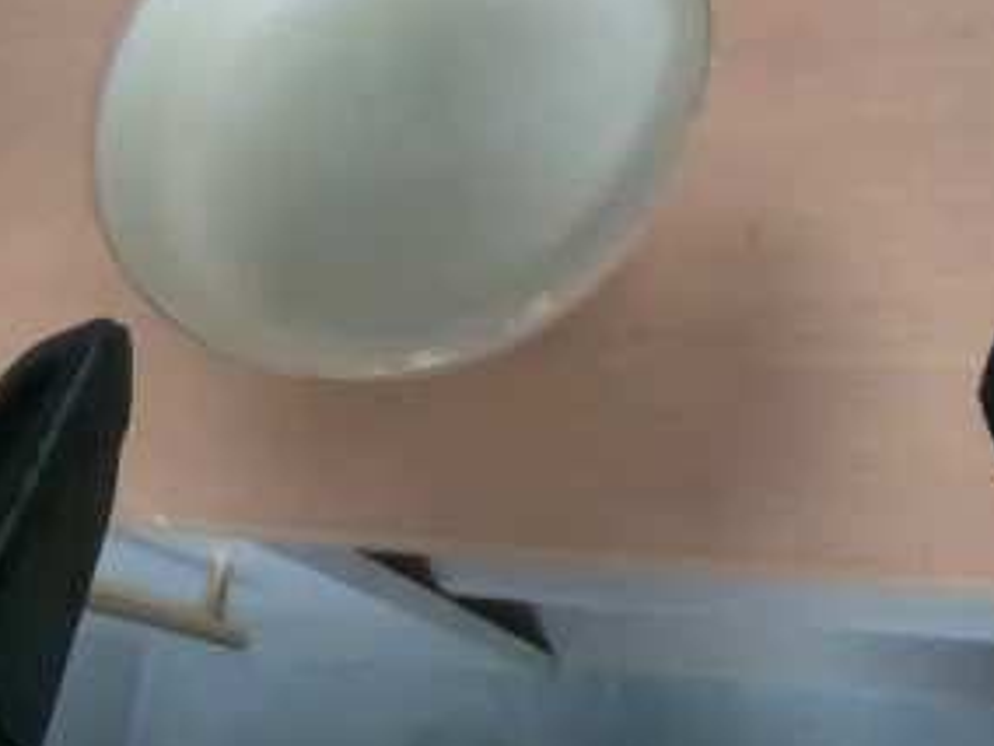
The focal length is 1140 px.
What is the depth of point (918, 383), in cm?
21.3
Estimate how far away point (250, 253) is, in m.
0.260
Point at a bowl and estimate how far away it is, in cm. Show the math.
Pixel: (404, 75)
Edge pixels: (103, 94), (698, 94)
Span in pixels = 698 − 103 = 595 px
Actual span ≈ 13.6 cm
Depth = focal length × actual span / span in pixels = 1140 × 13.6 / 595 = 26.1 cm
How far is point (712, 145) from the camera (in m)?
0.245
